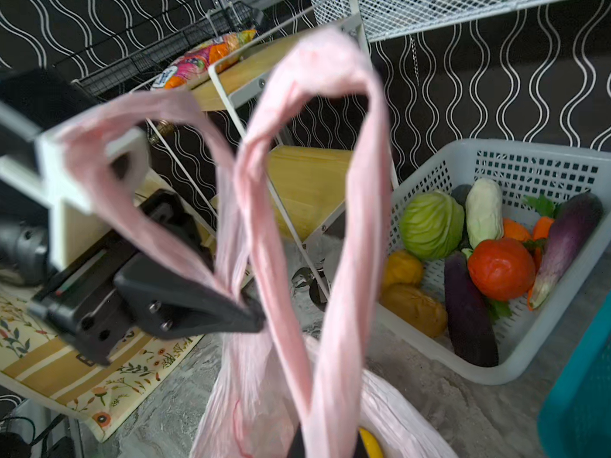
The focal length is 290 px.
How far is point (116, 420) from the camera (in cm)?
48.5
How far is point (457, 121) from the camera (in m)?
0.50
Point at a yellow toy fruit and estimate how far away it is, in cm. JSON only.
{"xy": [403, 268], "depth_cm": 42.5}
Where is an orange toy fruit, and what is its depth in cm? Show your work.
Location: (502, 269)
Edge pixels: (495, 240), (509, 299)
Size in pixels = √((509 - 495)² + (299 - 240)²) = 61 px
Real size ≈ 7.0 cm
Distance = focal length · real size / size in pixels = 290 · 7.0 / 61 = 33.3 cm
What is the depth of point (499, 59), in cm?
41.0
